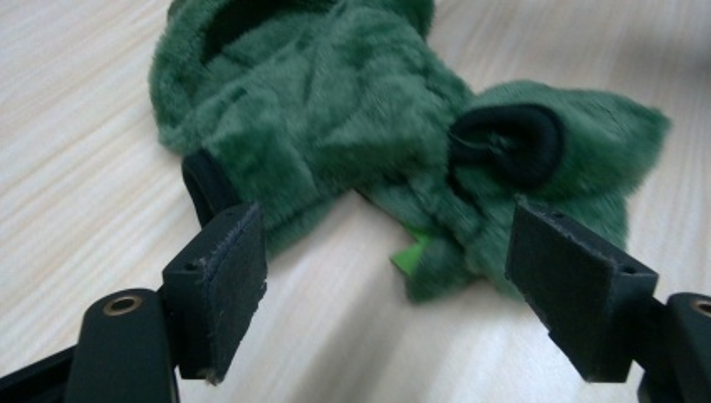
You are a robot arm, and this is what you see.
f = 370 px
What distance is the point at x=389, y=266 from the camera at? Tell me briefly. Looking through the camera, the point at x=389, y=266 is about 6.5 in away.
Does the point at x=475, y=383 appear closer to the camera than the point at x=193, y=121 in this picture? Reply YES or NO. YES
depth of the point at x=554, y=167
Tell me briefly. The range from the camera to the point at x=554, y=167 is 5.0 in.
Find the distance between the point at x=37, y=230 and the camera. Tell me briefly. The distance between the lens and the point at x=37, y=230 is 6.6 in.
